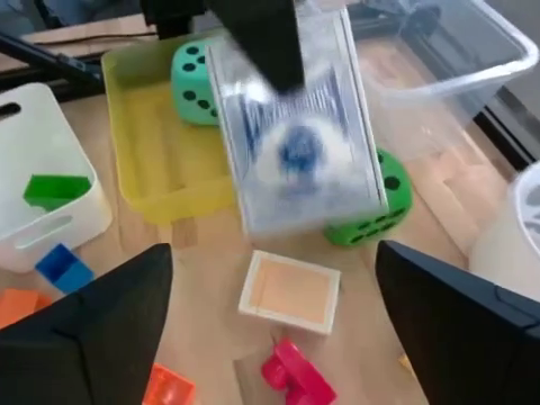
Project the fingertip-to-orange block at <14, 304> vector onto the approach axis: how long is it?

Something like 193 mm.

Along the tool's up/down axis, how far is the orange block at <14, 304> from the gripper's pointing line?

Should be 159 mm down.

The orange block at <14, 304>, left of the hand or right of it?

Hmm, left.

